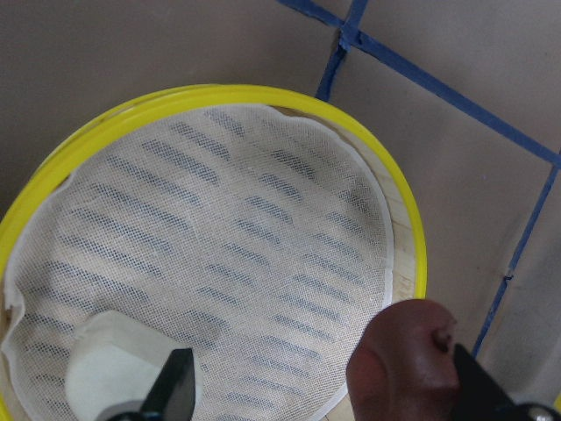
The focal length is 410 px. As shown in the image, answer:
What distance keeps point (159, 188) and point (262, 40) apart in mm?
100

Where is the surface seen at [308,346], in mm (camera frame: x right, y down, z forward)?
(17, 86, 260)

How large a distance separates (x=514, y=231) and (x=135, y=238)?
12.55 inches

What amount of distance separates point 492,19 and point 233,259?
24.8 centimetres

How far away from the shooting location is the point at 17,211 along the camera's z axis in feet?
0.48

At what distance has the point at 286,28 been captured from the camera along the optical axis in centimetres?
23.0

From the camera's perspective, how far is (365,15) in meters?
0.25

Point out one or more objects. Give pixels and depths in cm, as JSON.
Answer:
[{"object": "white bun", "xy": [115, 368], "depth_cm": 20.5}, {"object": "brown bun", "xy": [403, 360], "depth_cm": 14.2}]

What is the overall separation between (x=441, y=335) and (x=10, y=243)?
0.16 metres

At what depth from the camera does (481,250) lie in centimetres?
34.6

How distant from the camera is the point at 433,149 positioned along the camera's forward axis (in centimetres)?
29.6

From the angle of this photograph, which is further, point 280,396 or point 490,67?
point 490,67

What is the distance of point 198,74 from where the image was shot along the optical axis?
217 millimetres

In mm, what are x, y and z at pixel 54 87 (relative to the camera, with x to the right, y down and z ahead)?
(-108, -59, 192)

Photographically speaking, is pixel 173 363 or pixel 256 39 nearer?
pixel 173 363

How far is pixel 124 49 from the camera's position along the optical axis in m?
0.20

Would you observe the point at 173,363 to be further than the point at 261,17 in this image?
No

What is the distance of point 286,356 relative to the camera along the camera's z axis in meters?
0.26
